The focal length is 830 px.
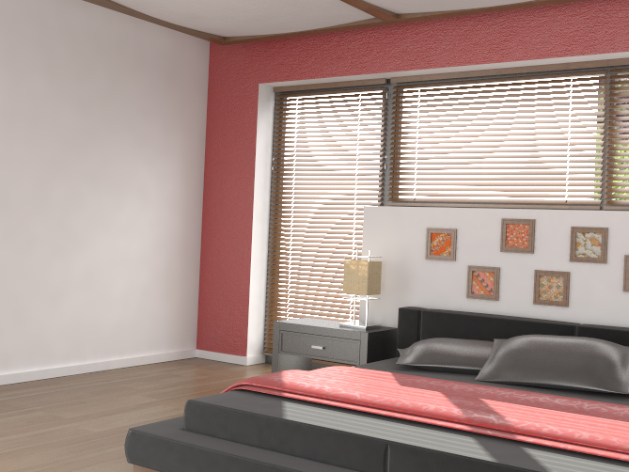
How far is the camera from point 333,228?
6006mm

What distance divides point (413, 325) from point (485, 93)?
5.24 ft

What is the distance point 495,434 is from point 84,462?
169 centimetres

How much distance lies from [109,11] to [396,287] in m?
2.67

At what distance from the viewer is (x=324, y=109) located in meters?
6.16

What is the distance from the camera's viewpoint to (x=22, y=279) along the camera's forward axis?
508 centimetres

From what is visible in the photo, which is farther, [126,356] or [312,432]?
[126,356]

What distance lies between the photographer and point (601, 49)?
4.85 m

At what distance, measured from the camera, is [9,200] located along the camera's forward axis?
4.98 meters

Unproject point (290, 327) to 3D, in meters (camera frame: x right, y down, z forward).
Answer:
(-0.15, 0.58, 5.32)

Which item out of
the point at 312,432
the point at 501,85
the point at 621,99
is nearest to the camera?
the point at 312,432

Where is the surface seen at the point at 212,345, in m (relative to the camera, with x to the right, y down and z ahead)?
(-0.78, 0.84, 6.38)

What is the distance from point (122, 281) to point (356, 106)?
2.06 metres

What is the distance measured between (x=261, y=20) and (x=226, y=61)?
123cm

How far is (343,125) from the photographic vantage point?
5.99 m

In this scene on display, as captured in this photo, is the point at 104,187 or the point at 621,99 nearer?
the point at 621,99

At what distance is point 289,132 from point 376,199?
92cm

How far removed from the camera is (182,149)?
20.5ft

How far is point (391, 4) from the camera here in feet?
16.1

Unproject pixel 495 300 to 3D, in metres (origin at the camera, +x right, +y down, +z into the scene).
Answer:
(1.08, 0.38, 5.05)

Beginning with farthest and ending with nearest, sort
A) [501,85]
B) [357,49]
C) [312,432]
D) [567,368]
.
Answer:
[357,49]
[501,85]
[567,368]
[312,432]

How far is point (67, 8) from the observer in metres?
5.29

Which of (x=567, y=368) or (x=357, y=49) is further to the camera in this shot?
(x=357, y=49)
